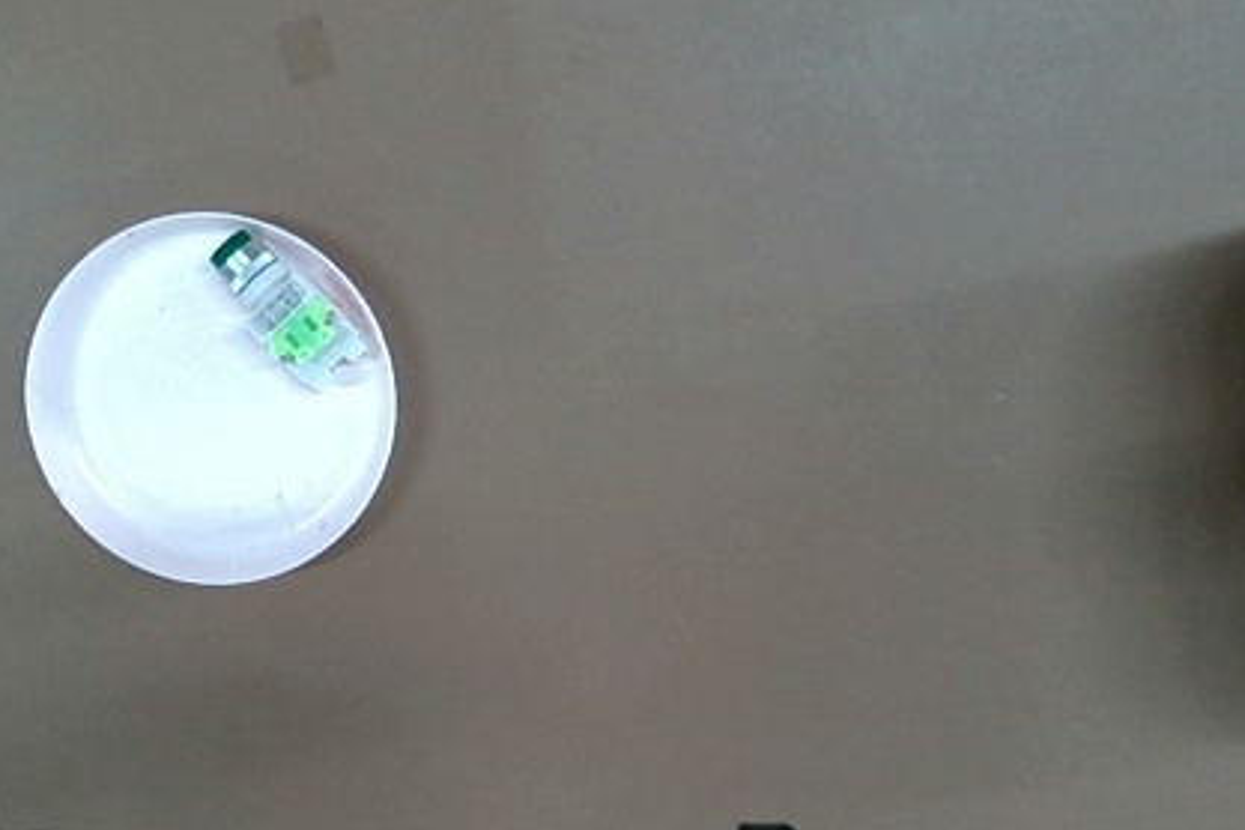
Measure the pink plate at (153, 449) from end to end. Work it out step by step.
True span ~ 18.6 cm
Opposite edges: (211, 213), (211, 583)
Span in the image = 583 - 213 = 370 px
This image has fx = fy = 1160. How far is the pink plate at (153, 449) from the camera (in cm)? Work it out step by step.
Depth = focal length * true span / span in the image = 1160 * 18.6 / 370 = 58.3 cm
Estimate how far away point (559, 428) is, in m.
0.580
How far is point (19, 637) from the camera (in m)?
0.610
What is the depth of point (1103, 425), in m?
0.565
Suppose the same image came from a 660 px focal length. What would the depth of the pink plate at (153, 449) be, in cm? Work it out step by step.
Depth = focal length * true span / span in the image = 660 * 18.6 / 370 = 33.2 cm
